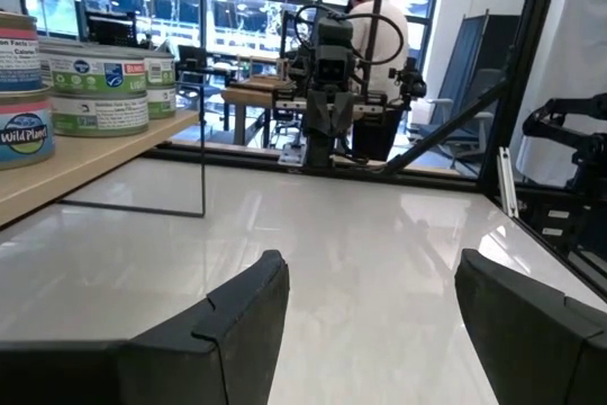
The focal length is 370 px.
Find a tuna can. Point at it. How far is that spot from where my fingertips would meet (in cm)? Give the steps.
Where the fingertips would meet: pixel (370, 269), depth ≈ 11.0 cm
Tuna can: pixel (12, 113), depth ≈ 32.8 cm
Forward = object depth − fingertip depth = 32.8 − 11.0 = 21.8 cm
Right of the fingertips ≈ -30.5 cm
Down from the fingertips ≈ -10.3 cm
Total distance = √(forward² + right² + down²) = √(21.8² + (-30.5)² + (-10.3)²) = 38.9 cm
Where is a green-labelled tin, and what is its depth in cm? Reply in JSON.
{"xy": [88, 116], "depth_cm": 44.1}
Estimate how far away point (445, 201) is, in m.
0.612
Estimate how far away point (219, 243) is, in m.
0.407
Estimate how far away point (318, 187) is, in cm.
59.4
